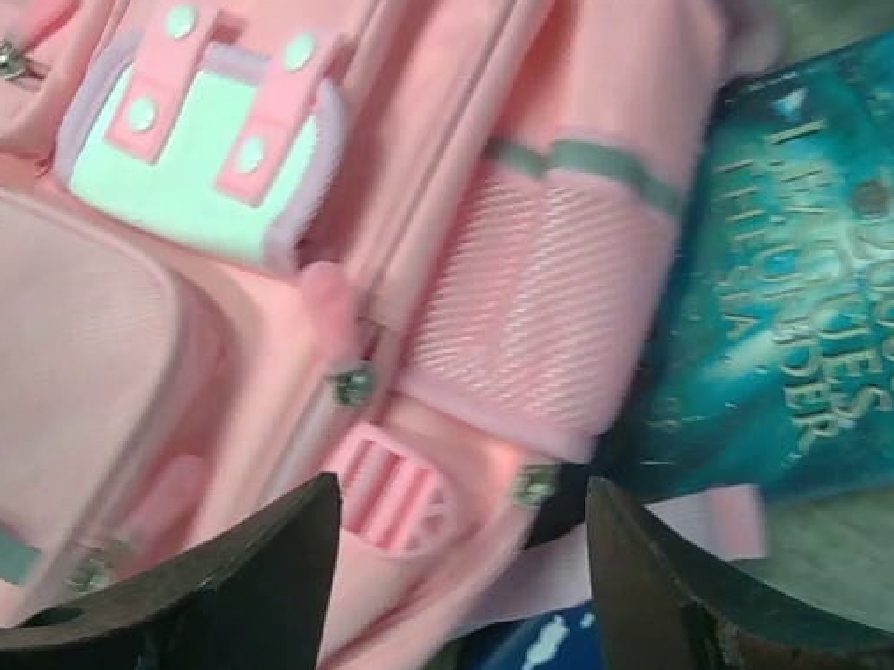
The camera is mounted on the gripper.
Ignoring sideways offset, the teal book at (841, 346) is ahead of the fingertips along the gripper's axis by 8.7 cm.
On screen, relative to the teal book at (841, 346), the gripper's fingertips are lower.
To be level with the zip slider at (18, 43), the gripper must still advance 17.0 cm.
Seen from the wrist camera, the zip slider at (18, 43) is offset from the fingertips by 16.0 cm to the left.
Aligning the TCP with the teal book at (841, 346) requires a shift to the right.
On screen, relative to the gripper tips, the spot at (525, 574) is lower.
